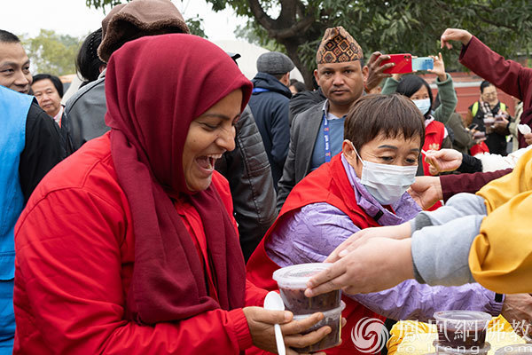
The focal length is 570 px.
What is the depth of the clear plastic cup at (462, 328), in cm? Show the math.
Edges: (433, 317), (491, 317)
Actual span ~ 20.4 cm
Span in the image = 491 - 433 = 58 px
Depth = focal length * actual span / span in the image = 570 * 20.4 / 58 = 200.5 cm
